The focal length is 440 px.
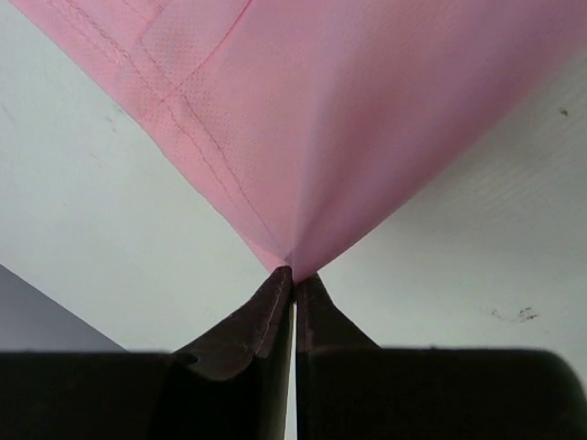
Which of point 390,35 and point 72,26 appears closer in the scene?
point 390,35

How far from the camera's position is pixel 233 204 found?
0.194 metres

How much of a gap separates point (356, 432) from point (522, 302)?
0.158m

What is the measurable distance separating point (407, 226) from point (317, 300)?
69mm

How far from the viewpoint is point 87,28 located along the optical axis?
17.0cm

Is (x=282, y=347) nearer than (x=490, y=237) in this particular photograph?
Yes

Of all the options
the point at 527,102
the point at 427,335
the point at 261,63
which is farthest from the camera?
the point at 427,335

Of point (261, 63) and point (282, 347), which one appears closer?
point (282, 347)

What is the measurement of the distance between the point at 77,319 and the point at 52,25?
0.265 metres

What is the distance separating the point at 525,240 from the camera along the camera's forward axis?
0.146m

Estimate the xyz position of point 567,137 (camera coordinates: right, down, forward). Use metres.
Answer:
(0.078, -0.024, 0.120)

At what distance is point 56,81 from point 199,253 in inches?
4.03

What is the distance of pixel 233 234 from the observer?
0.211 metres

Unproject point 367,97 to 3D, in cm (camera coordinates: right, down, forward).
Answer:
(2.4, -3.8, 13.7)

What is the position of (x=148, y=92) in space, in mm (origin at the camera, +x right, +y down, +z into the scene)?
(-57, -51, 176)

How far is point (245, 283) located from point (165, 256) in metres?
0.052

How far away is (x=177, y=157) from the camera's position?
0.629ft

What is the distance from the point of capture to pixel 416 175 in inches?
5.77

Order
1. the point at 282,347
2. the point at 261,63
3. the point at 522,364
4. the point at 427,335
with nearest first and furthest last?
the point at 522,364, the point at 282,347, the point at 261,63, the point at 427,335

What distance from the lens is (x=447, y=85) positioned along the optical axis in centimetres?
12.6

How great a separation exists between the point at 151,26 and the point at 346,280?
0.128 m

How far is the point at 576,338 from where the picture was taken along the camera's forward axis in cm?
16.3

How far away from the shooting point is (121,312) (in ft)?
1.054
